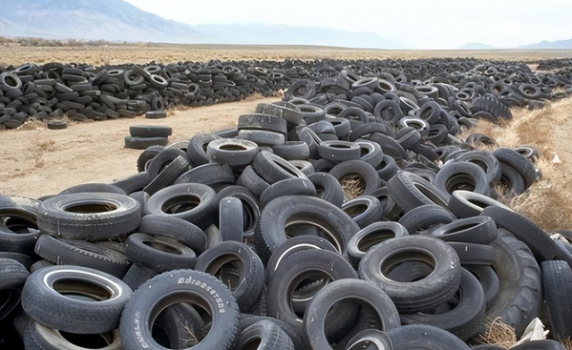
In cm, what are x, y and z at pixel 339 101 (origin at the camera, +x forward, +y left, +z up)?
(1467, -160, 220)

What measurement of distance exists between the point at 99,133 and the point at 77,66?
7.50 m

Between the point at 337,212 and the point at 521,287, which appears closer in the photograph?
the point at 521,287

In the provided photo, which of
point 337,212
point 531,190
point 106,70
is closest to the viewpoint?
point 337,212

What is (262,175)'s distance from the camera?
7201 mm

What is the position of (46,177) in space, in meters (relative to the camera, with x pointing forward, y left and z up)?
(10.93, 5.30, -0.06)

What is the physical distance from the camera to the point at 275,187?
6.56m

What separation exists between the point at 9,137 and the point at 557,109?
21.3m

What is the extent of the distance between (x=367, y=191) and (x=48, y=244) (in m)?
5.06

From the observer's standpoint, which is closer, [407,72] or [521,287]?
[521,287]

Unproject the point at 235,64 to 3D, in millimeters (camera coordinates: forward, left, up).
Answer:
(29742, 3061, 6704)

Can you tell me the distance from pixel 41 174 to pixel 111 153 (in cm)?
233

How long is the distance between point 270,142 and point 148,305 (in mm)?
4713

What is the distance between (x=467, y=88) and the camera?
76.6 feet

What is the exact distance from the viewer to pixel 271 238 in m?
5.69

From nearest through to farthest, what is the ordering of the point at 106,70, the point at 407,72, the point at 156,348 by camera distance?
the point at 156,348 < the point at 106,70 < the point at 407,72

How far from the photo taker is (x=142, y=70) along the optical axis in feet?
66.4

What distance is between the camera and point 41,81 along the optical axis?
56.1 ft

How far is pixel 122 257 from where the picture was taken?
5.27 m

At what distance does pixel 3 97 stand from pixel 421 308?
15.8 metres

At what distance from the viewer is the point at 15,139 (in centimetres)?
1445

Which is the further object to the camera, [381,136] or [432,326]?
[381,136]

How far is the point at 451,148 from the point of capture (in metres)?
12.2
